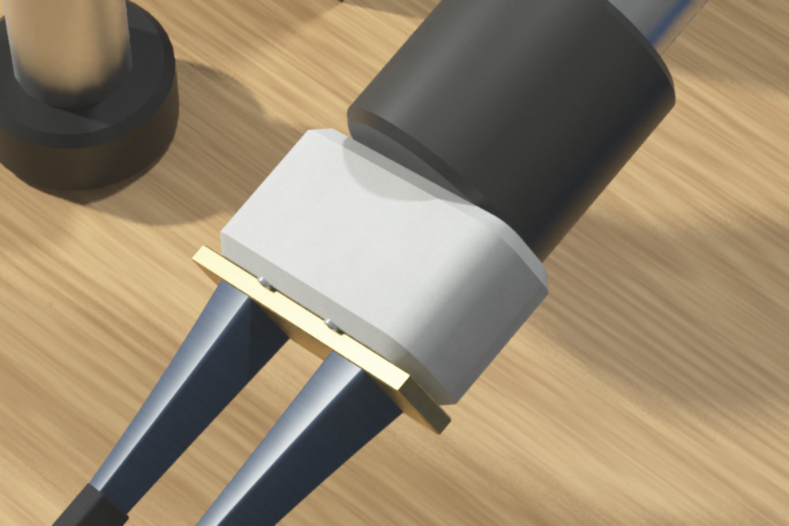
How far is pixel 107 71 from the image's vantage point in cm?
112.8

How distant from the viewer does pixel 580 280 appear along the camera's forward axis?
1.134 metres

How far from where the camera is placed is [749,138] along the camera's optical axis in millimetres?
1173

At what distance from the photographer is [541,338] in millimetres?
1118

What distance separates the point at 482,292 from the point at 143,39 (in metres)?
0.392

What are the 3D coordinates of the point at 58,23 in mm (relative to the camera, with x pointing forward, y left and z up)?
(1095, 125, 89)

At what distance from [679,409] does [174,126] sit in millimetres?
232

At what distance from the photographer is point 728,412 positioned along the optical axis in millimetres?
1099

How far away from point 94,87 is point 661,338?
0.237m

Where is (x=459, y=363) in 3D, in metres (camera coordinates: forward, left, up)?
(0.800, -0.018, -0.027)

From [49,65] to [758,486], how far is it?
0.309 metres

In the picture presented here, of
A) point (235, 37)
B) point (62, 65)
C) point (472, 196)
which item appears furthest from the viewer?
point (235, 37)

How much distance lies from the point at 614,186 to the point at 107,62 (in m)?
0.204

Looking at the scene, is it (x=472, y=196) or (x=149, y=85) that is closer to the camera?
(x=472, y=196)

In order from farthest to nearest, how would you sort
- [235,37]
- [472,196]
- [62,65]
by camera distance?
1. [235,37]
2. [62,65]
3. [472,196]

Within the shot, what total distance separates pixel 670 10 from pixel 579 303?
0.303 m

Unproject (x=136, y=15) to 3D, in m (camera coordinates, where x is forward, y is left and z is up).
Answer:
(1.163, 0.102, 0.098)

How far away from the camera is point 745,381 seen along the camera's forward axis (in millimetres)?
1107

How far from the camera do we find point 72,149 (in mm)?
1131

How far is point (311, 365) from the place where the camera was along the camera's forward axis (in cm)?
111.1

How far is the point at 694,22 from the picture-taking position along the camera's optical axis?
1207 mm

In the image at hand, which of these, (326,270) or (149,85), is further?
(149,85)

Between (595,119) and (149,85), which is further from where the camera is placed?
(149,85)
